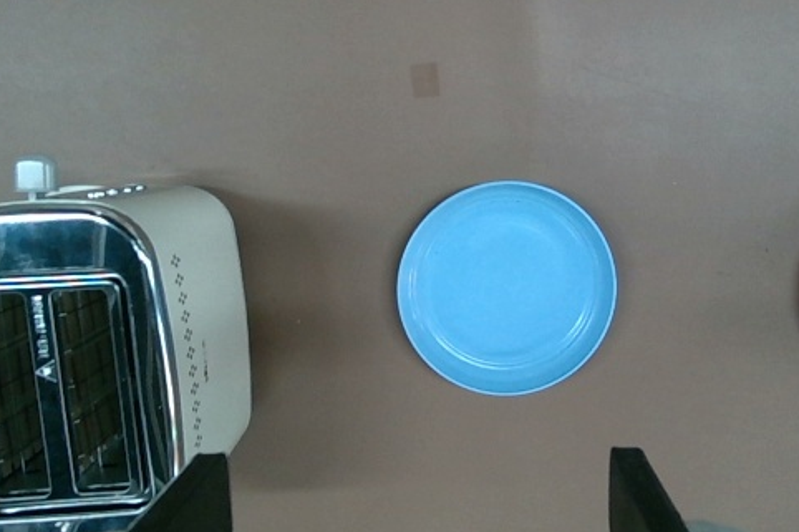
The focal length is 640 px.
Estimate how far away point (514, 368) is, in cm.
60.2
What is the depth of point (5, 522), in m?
0.42
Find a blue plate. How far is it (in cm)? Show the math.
Position in the image: (506, 287)
Edge pixels: (397, 288), (617, 288)
Apparent size = 617 − 397 = 220 px
Real size ≈ 20.1 cm
Depth = focal length × real size ÷ apparent size = 640 × 20.1 ÷ 220 = 58.5 cm
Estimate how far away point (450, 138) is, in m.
0.58
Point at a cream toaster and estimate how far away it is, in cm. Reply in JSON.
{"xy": [78, 365], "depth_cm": 42.4}
